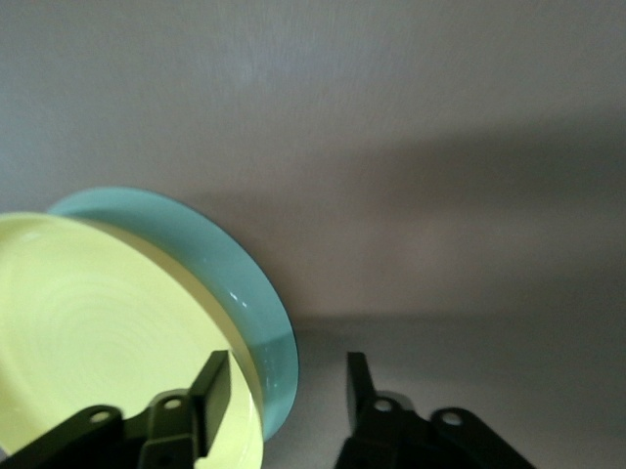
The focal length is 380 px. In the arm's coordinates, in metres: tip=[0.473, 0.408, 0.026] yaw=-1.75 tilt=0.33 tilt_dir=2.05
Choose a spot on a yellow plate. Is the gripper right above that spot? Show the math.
Yellow plate: at (101, 327)
Where the gripper would land: (309, 334)
Error right in the image ≈ -0.119 m
Error up in the image ≈ -0.006 m
Image right, in the arm's axes = (cos(yaw), sin(yaw)) = (cos(-1.75), sin(-1.75)) = (-0.178, -0.984)
Image up, in the arm's axes = (-sin(yaw), cos(yaw)) = (0.984, -0.178)
Move = error right × image right + error up × image up = -0.119 × (-0.178, -0.984) + (-0.006) × (0.984, -0.178) = (0.015, 0.118) m
New position = tip + move = (0.473, 0.408) + (0.015, 0.118) = (0.488, 0.526) m
Distance to move = √(0.015² + 0.118²) = 0.119 m
Lined up (within 0.02 m)? 0.119 ≥ 0.02, so no
